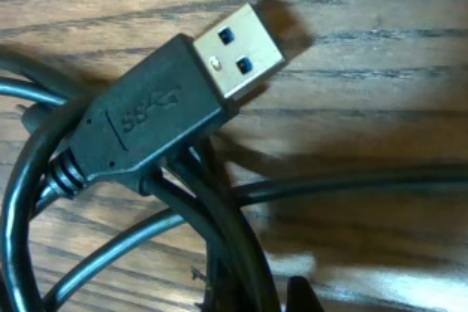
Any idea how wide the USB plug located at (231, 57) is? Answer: 17 millimetres
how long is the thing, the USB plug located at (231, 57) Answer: 49 millimetres
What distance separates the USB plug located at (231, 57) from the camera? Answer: 83 millimetres
